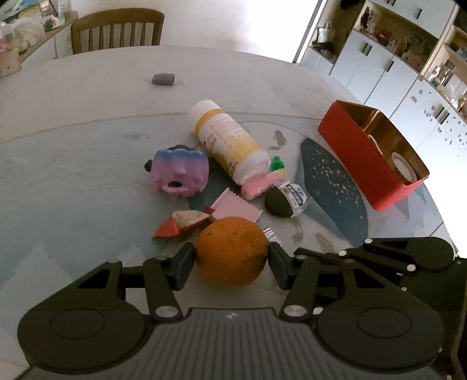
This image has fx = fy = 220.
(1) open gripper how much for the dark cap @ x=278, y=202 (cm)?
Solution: 2.3
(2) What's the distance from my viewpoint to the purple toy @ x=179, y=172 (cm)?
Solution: 17.5
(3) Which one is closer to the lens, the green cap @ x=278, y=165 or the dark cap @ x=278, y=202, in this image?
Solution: dark cap
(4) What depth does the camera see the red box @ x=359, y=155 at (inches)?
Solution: 11.1
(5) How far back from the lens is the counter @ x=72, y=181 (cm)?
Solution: 18.8
